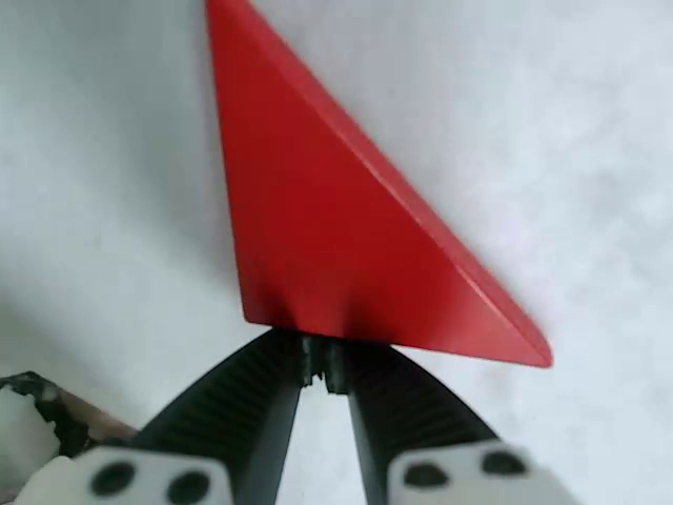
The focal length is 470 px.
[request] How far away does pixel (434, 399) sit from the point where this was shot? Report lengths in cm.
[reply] Roughly 9.4 cm.
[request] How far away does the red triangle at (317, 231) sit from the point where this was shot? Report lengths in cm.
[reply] Roughly 10.1 cm.
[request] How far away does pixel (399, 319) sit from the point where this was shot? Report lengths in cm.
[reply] Roughly 11.0 cm.
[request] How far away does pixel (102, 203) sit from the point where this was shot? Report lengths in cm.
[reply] Roughly 11.3 cm.
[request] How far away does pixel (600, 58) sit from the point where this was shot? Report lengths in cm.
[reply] Roughly 7.7 cm.
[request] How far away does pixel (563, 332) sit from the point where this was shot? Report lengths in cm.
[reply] Roughly 10.6 cm.
